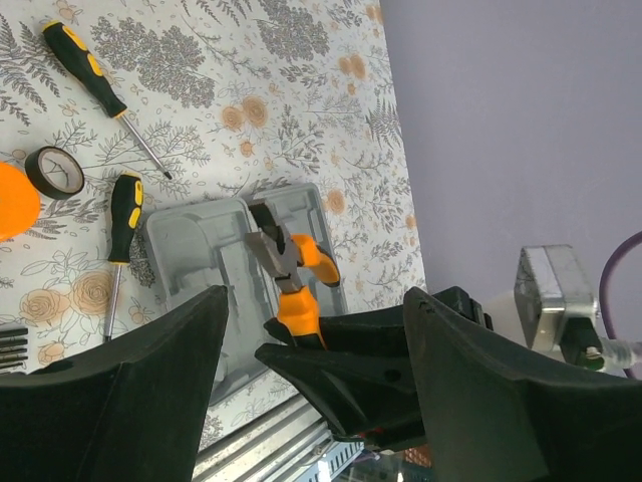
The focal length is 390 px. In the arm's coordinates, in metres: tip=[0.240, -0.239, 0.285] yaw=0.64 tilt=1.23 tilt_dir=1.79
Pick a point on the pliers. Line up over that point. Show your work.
Pliers: pixel (282, 251)
Going straight down, the gripper lands at: (73, 303)
Gap right in the picture ≈ 0.024 m
Gap up in the picture ≈ 0.024 m
Picture right, in the arm's axes = (cos(yaw), sin(yaw)) = (cos(0.64), sin(0.64)) = (0.802, 0.597)
Picture up, in the arm's axes = (-sin(yaw), cos(yaw)) = (-0.597, 0.802)
Move = gap right × picture right + gap up × picture up = 0.024 × (0.802, 0.597) + 0.024 × (-0.597, 0.802) = (0.005, 0.034) m
New position = tip + move = (0.240, -0.239) + (0.005, 0.034) = (0.245, -0.205) m
Length of the move = √(0.005² + 0.034²) = 0.034 m
Already lined up (within 0.02 m)? 0.034 ≥ 0.02, so no
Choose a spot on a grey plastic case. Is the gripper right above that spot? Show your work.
Grey plastic case: pixel (197, 251)
Going straight down, the gripper lands at: (73, 303)
Gap right in the picture ≈ 0.110 m
Gap up in the picture ≈ 0.056 m
Picture right, in the arm's axes = (cos(yaw), sin(yaw)) = (cos(0.64), sin(0.64)) = (0.802, 0.597)
Picture up, in the arm's axes = (-sin(yaw), cos(yaw)) = (-0.597, 0.802)
Move = gap right × picture right + gap up × picture up = 0.110 × (0.802, 0.597) + 0.056 × (-0.597, 0.802) = (0.055, 0.111) m
New position = tip + move = (0.240, -0.239) + (0.055, 0.111) = (0.295, -0.128) m
Length of the move = √(0.055² + 0.111²) = 0.124 m
Lined up (within 0.02 m)? 0.124 ≥ 0.02, so no
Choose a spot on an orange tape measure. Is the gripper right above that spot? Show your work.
Orange tape measure: pixel (18, 196)
Going straight down, the gripper lands at: (73, 303)
Gap right in the picture ≈ -0.050 m
Gap up in the picture ≈ 0.078 m
Picture right, in the arm's axes = (cos(yaw), sin(yaw)) = (cos(0.64), sin(0.64)) = (0.802, 0.597)
Picture up, in the arm's axes = (-sin(yaw), cos(yaw)) = (-0.597, 0.802)
Move = gap right × picture right + gap up × picture up = -0.050 × (0.802, 0.597) + 0.078 × (-0.597, 0.802) = (-0.087, 0.033) m
New position = tip + move = (0.240, -0.239) + (-0.087, 0.033) = (0.153, -0.206) m
Length of the move = √((-0.087)² + 0.033²) = 0.093 m
Lined up (within 0.02 m)? 0.093 ≥ 0.02, so no
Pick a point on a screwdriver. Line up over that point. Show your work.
Screwdriver: pixel (70, 49)
Going straight down, the gripper lands at: (73, 303)
Gap right in the picture ≈ -0.029 m
Gap up in the picture ≈ 0.209 m
Picture right, in the arm's axes = (cos(yaw), sin(yaw)) = (cos(0.64), sin(0.64)) = (0.802, 0.597)
Picture up, in the arm's axes = (-sin(yaw), cos(yaw)) = (-0.597, 0.802)
Move = gap right × picture right + gap up × picture up = -0.029 × (0.802, 0.597) + 0.209 × (-0.597, 0.802) = (-0.148, 0.150) m
New position = tip + move = (0.240, -0.239) + (-0.148, 0.150) = (0.092, -0.089) m
Length of the move = √((-0.148)² + 0.150²) = 0.211 m
Already lined up (within 0.02 m)? 0.211 ≥ 0.02, so no
